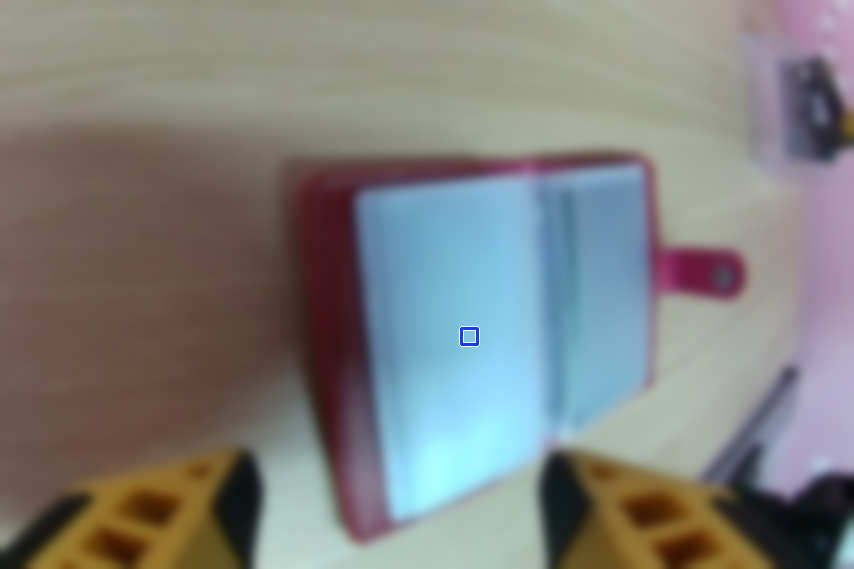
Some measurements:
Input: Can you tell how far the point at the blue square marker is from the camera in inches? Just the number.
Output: 5.2
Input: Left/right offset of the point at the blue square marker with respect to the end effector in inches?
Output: right 0.8
